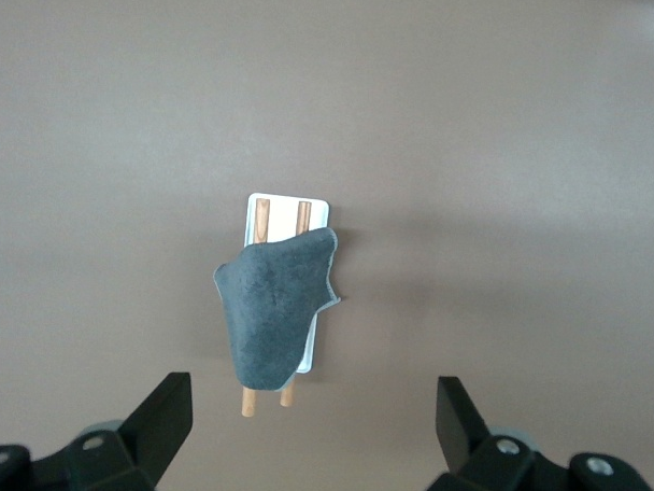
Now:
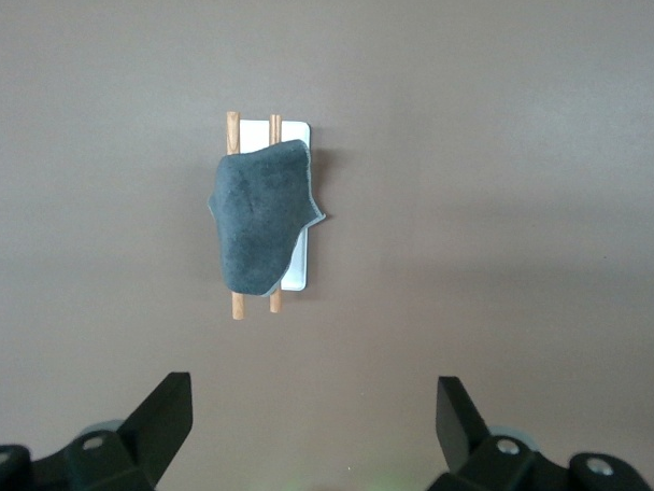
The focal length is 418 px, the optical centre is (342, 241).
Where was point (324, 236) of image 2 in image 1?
[334, 316]
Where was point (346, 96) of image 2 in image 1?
[369, 177]
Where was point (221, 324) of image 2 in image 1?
[214, 404]
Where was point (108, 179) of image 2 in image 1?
[102, 242]
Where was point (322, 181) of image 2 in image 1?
[338, 260]
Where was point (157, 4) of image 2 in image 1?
[177, 66]
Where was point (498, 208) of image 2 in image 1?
[511, 298]
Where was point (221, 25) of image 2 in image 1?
[244, 94]
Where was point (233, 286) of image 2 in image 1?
[247, 382]
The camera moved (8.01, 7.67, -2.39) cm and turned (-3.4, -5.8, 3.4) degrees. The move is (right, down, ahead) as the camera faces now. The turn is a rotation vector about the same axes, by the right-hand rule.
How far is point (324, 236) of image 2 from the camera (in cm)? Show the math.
Match in image 1: (334, 316)
Lens distortion: small
Without the rotation = (334, 316) rotated by (3.4, 5.8, -3.4) degrees = (380, 290)
Disparity in x = 380 - 324 = 56 px
Pixels from centre = 380 - 342 = 38 px
Depth = (focal length * move right - pixels from centre * move ahead) / disparity = (418 * 8.01 - 38 * (-2.39)) / 56 = (3348.18 - (-90.82)) / 56 = 3439 / 56 = 61.4 cm
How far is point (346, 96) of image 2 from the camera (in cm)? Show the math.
Match in image 1: (369, 177)
Lens distortion: small
Without the rotation = (369, 177) rotated by (3.4, 5.8, -3.4) degrees = (408, 148)
Disparity in x = 408 - 346 = 62 px
Pixels from centre = 408 - 342 = 66 px
Depth = (focal length * move right - pixels from centre * move ahead) / disparity = (418 * 8.01 - 66 * (-2.39)) / 62 = (3348.18 - (-157.74)) / 62 = 3505.92 / 62 = 56.5 cm
